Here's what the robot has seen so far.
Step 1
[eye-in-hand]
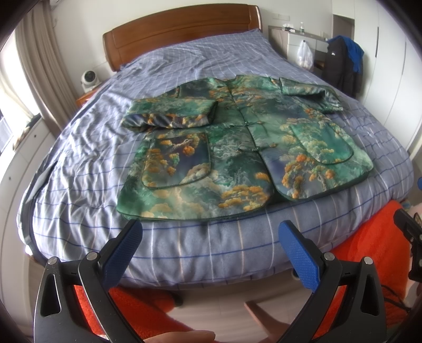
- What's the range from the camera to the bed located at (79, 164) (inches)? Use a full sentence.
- Relative to the camera, the bed located at (79, 164) sits at a depth of 16.6 inches.
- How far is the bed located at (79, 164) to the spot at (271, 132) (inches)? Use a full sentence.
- The estimated distance from the spot at (271, 132) to the bed located at (79, 164) is 23.3 inches.
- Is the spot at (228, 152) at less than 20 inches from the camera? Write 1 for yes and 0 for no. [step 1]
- 1
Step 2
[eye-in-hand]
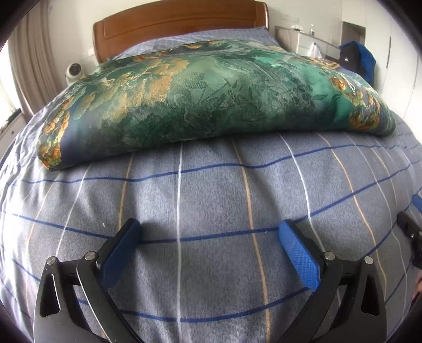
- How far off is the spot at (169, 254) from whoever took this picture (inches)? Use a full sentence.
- The range from the camera to the spot at (169, 254) is 3.6 inches.
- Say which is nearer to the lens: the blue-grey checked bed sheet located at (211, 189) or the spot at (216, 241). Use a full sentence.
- Of the blue-grey checked bed sheet located at (211, 189) and the spot at (216, 241), the one in front from the camera's view is the spot at (216, 241).
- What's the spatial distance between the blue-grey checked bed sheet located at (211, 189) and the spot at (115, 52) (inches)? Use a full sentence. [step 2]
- The distance of the blue-grey checked bed sheet located at (211, 189) from the spot at (115, 52) is about 76.4 inches.
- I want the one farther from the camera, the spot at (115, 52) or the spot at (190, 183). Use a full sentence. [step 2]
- Between the spot at (115, 52) and the spot at (190, 183), the object deeper in the scene is the spot at (115, 52).
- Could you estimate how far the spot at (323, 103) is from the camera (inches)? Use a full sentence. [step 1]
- The camera sees the spot at (323, 103) at a depth of 16.1 inches.
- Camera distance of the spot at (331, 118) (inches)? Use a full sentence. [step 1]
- The camera's distance to the spot at (331, 118) comes out to 16.1 inches.
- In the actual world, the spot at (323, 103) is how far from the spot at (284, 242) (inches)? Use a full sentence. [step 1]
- The vector from the spot at (323, 103) to the spot at (284, 242) has a length of 21.2 inches.
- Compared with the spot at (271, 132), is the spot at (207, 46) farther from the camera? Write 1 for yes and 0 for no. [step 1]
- 1
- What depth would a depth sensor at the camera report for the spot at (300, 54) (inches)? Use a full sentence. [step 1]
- The spot at (300, 54) has a depth from the camera of 49.8 inches.
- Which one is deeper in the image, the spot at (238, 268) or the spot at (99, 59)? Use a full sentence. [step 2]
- Comparing the spot at (99, 59) with the spot at (238, 268), the object at greater depth is the spot at (99, 59).
